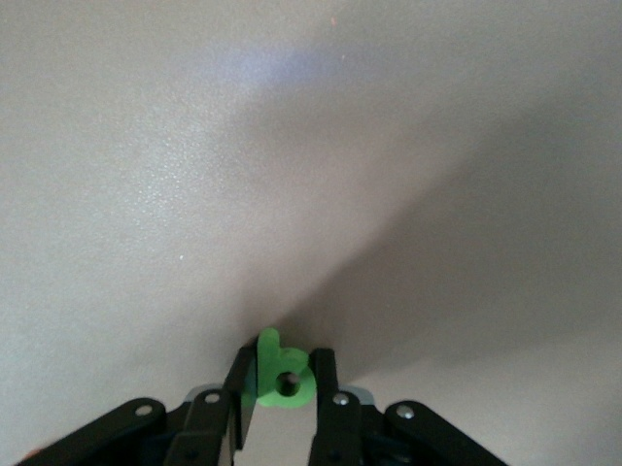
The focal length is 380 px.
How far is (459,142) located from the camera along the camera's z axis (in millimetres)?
135

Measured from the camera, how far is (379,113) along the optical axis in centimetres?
13.3

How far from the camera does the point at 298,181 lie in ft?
0.458

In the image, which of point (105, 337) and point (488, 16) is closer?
point (488, 16)

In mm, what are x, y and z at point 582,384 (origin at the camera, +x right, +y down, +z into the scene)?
(114, 64, 157)

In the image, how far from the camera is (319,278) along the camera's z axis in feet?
0.487

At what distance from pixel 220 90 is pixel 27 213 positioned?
9.0 cm

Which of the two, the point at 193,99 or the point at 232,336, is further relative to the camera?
the point at 232,336

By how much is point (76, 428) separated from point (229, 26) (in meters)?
0.182

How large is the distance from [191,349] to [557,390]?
156 mm

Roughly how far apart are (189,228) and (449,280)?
0.339 feet

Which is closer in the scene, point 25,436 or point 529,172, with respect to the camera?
point 529,172

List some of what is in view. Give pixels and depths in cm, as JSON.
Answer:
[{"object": "green letter", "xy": [279, 373], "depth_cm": 14.4}]

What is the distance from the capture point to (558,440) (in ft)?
0.537

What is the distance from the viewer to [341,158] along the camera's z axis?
0.450 ft

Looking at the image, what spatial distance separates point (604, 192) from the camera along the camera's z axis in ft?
0.453

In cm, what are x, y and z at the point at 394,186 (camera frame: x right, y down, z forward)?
(3.0, -1.8, 13.9)

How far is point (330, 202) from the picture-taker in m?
0.141
